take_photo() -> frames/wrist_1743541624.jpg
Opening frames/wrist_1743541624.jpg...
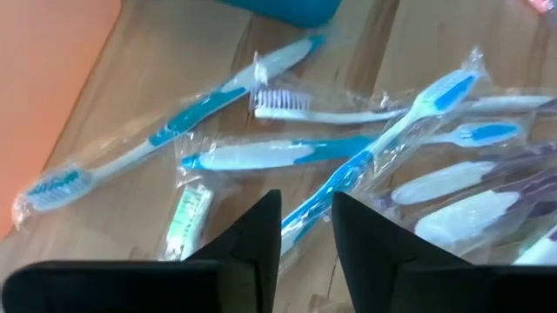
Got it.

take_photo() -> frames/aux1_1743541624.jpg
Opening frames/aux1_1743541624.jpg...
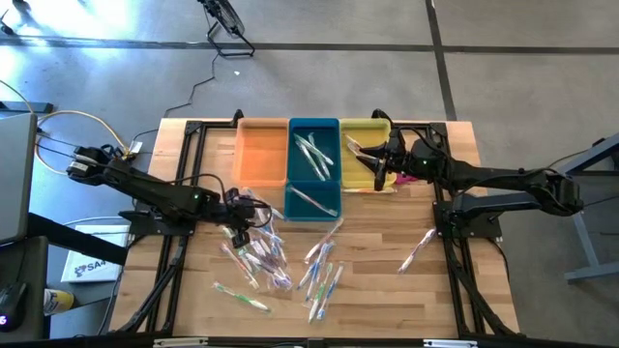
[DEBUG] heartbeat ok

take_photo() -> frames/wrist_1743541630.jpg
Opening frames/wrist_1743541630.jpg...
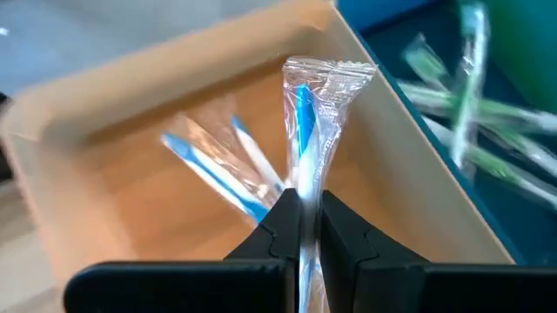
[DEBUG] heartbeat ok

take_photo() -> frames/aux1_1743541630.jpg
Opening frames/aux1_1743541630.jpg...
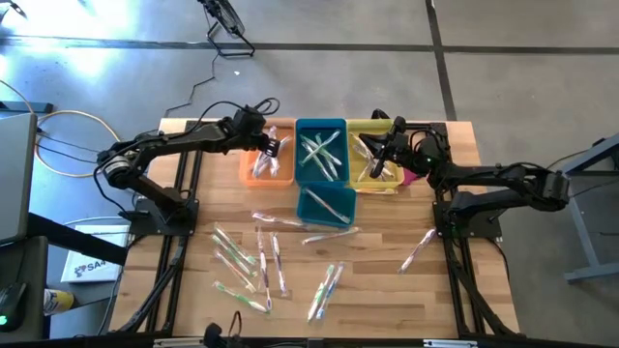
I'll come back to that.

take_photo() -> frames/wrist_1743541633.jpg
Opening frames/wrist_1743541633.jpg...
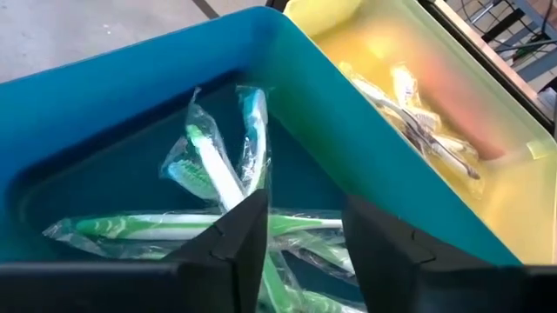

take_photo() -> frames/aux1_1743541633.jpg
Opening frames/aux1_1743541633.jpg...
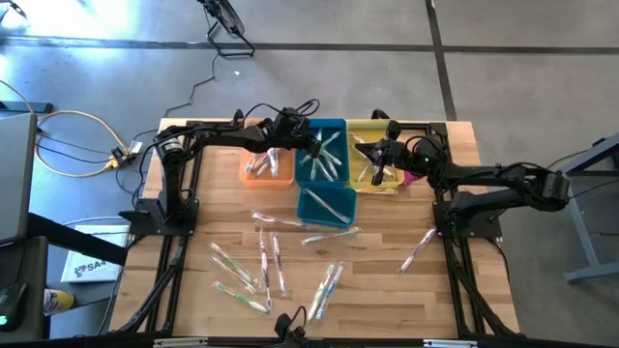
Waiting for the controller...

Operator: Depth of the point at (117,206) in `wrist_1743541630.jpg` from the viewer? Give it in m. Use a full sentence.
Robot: The distance between the lens and the point at (117,206) in `wrist_1743541630.jpg` is 0.176 metres.
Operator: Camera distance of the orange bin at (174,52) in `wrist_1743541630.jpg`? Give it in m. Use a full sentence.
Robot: As far as I can tell, the orange bin at (174,52) in `wrist_1743541630.jpg` is 0.166 metres from the camera.
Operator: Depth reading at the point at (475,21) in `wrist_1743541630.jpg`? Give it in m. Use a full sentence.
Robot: In camera coordinates, the point at (475,21) in `wrist_1743541630.jpg` has a depth of 0.235 metres.
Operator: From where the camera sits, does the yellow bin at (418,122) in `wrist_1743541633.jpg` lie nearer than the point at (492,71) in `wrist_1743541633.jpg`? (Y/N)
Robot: Y
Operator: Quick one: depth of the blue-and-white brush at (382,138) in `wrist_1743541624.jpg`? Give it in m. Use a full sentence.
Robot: From the lens, the blue-and-white brush at (382,138) in `wrist_1743541624.jpg` is about 0.166 metres away.
